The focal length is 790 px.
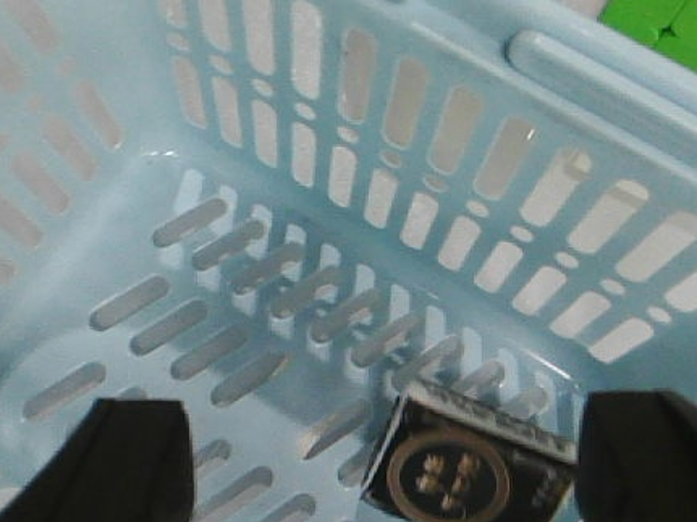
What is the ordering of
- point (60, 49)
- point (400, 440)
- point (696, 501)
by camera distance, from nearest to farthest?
1. point (696, 501)
2. point (60, 49)
3. point (400, 440)

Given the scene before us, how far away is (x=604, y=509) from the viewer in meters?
0.102

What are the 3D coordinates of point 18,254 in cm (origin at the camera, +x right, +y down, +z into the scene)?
(-13.9, -0.3, 34.1)

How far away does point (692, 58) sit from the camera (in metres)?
0.366

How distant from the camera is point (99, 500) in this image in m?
0.090

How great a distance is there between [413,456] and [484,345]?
0.074 meters

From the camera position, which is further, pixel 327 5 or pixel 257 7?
pixel 257 7

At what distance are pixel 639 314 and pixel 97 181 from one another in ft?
0.791

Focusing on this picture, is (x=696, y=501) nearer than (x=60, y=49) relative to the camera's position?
Yes

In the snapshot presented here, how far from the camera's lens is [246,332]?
0.366 metres

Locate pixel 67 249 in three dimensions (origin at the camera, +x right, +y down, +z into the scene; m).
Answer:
(-0.128, -0.005, 0.368)

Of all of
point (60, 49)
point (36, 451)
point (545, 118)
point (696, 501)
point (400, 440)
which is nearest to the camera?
point (696, 501)

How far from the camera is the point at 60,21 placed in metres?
0.283

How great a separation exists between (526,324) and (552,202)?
0.102 meters

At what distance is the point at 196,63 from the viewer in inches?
12.45

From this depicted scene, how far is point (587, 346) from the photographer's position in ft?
1.119

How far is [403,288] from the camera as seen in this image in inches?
14.70

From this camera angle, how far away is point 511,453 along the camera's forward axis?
30.8 centimetres

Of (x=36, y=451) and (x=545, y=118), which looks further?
(x=36, y=451)

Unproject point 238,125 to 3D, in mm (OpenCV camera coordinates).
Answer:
(-48, -59, 346)

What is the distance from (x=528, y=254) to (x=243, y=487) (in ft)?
0.514

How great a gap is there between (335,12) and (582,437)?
167mm

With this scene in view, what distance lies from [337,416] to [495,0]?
0.204 m
